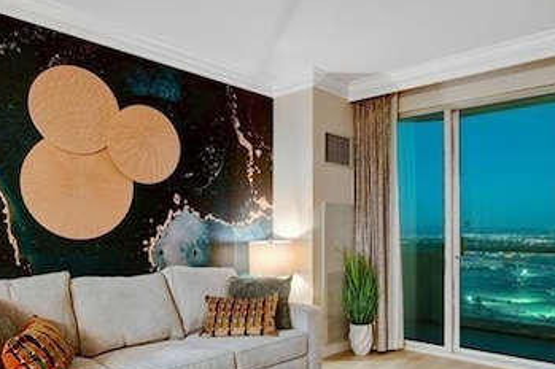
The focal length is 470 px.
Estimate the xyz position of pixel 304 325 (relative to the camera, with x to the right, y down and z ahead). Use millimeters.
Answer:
(208, 1056, 3461)

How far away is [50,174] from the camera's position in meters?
3.26

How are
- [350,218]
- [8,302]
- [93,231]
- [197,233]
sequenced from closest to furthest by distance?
[8,302] → [93,231] → [197,233] → [350,218]

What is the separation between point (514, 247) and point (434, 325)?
43.4 inches

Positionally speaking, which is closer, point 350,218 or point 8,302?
point 8,302

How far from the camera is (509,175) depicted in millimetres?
4232

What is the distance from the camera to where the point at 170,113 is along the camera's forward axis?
3.96m

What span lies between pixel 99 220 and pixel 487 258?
3386 millimetres

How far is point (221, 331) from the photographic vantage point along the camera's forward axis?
3250 millimetres

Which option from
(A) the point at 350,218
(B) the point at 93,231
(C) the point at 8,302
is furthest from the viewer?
(A) the point at 350,218

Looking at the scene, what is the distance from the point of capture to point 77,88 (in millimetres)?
3443

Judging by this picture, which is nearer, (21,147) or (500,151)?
(21,147)

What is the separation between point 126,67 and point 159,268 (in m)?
1.54

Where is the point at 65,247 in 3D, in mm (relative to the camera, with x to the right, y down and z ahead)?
(-1416, 437, 3307)

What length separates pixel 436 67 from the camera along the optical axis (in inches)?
165

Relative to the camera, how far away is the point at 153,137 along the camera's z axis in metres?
3.80

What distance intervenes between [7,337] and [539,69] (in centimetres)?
428

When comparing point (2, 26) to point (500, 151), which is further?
point (500, 151)

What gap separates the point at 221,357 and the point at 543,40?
10.7 feet

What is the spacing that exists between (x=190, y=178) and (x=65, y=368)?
189 centimetres

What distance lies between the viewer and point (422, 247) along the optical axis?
472 cm

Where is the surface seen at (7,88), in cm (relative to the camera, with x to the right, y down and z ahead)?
(-167, -59, 317)

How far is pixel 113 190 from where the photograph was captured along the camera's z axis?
3541 millimetres
